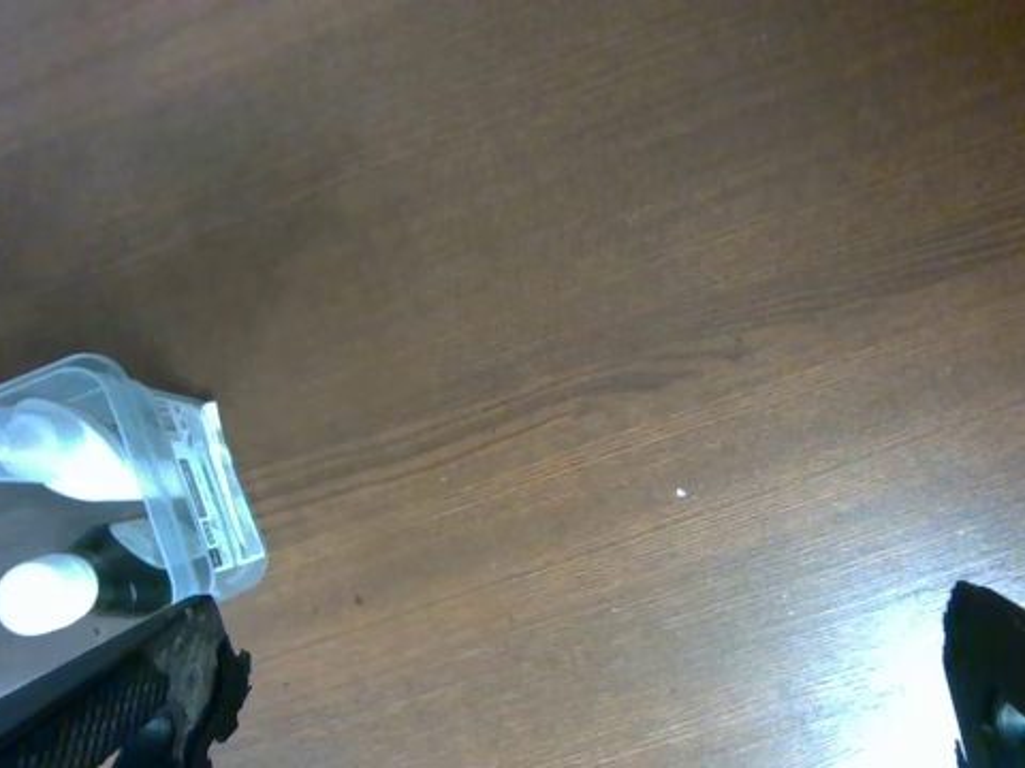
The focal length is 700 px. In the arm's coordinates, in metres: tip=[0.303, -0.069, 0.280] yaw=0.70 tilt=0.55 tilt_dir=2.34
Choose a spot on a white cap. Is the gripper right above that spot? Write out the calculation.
White cap: at (48, 585)
Spot straight below the gripper: (583, 510)
Offset right in the image ≈ -0.220 m
Offset up in the image ≈ -0.027 m
Image right, in the arm's axes = (cos(yaw), sin(yaw)) = (cos(0.70), sin(0.70)) = (0.765, 0.644)
Image up, in the arm's axes = (-sin(yaw), cos(yaw)) = (-0.644, 0.765)
Move = offset right × image right + offset up × image up = -0.220 × (0.765, 0.644) + (-0.027) × (-0.644, 0.765) = (-0.151, -0.162) m
Goal = tip + move = (0.303, -0.069) + (-0.151, -0.162) = (0.152, -0.231) m
Length of the move = √((-0.151)² + (-0.162)²) = 0.221 m
Lined up (within 0.02 m)? 0.221 ≥ 0.02, so no
